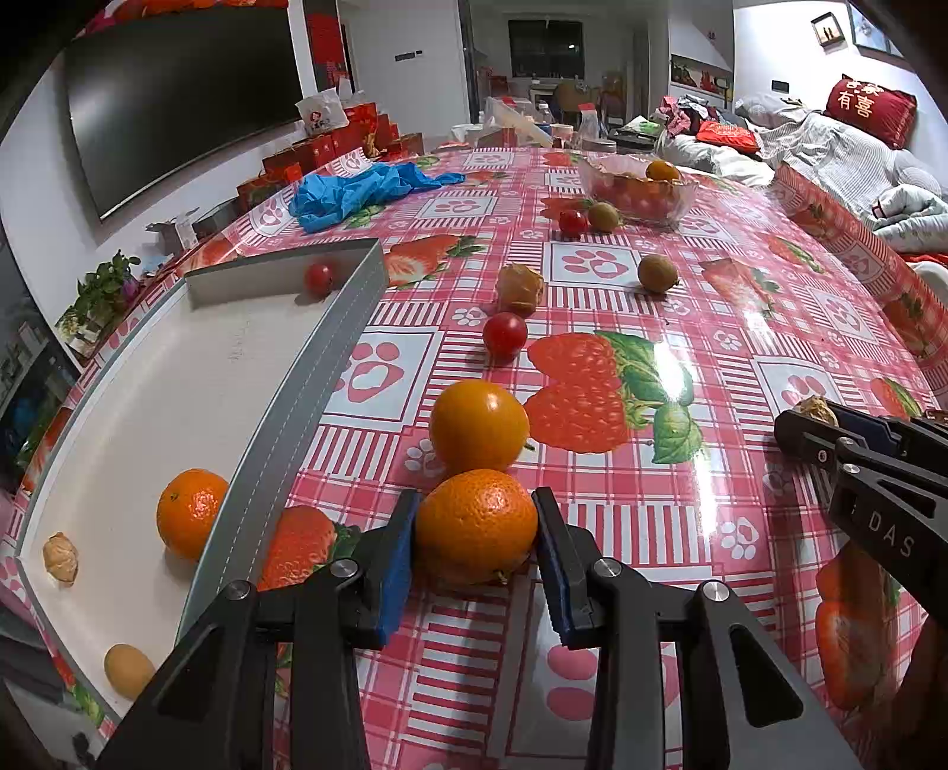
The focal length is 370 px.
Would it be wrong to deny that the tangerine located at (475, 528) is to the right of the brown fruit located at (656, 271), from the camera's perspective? no
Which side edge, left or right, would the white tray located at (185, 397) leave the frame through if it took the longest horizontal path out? right
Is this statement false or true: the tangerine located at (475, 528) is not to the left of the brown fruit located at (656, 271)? false
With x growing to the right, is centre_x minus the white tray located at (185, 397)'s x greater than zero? yes
